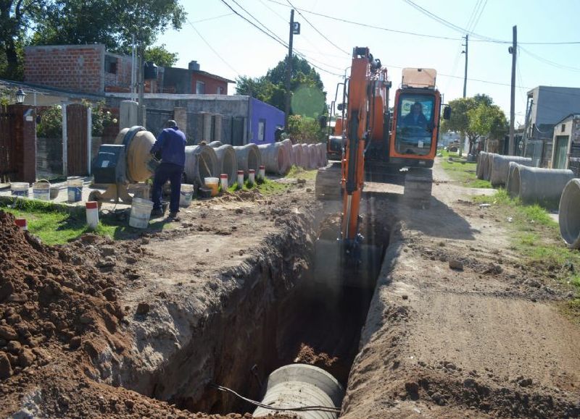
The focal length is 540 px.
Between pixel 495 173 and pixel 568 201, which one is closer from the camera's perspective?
pixel 568 201

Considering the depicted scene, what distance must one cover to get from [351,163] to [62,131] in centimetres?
938

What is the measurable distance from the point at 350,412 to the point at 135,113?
1169 centimetres

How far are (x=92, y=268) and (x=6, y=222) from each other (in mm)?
998

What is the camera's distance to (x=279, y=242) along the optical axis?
9.14 m

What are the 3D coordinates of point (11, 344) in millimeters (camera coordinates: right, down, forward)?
(-1881, 915, 3662)

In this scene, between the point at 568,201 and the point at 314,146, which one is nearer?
the point at 568,201

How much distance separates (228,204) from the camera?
1207 centimetres

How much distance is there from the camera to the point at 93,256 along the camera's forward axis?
253 inches

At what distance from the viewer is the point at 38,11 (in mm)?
28797

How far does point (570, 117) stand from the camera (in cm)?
2305

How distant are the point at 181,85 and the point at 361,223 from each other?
2513 centimetres

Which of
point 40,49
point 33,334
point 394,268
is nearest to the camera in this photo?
point 33,334

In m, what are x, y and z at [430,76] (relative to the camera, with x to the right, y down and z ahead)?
(3.44, -3.27, 13.30)

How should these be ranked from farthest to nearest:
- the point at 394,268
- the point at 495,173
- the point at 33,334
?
the point at 495,173
the point at 394,268
the point at 33,334

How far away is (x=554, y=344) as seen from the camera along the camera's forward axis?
5191mm

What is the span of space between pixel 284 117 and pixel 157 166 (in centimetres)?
2464

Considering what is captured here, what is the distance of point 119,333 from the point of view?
15.3 feet

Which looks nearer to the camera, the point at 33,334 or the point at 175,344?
the point at 33,334

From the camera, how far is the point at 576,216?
10156mm

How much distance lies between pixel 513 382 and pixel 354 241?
15.2ft

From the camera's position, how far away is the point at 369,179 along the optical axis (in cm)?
1391

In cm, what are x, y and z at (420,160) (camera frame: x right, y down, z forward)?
(309, -117, 1288)
